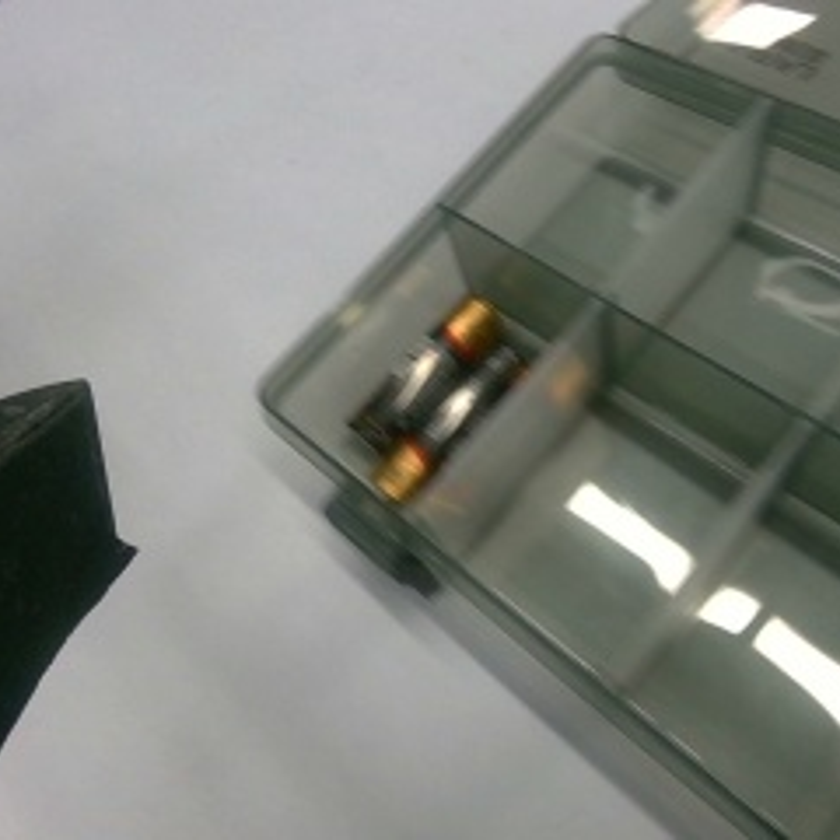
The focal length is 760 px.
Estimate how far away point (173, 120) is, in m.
0.288
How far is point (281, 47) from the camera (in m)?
0.292
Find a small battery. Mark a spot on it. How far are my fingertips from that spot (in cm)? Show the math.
Where the fingertips would meet: at (489, 464), depth ≈ 11.2 cm
Small battery: at (463, 337), depth ≈ 19.2 cm
Ahead = object depth - fingertip depth = 19.2 - 11.2 = 8.0 cm
Right of the fingertips ≈ 0.0 cm
Down from the fingertips ≈ -2.7 cm
Total distance = sqrt(ahead^2 + right^2 + down^2) = sqrt(8.0^2 + 0.0^2 + (-2.7)^2) = 8.4 cm
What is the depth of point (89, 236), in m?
0.273
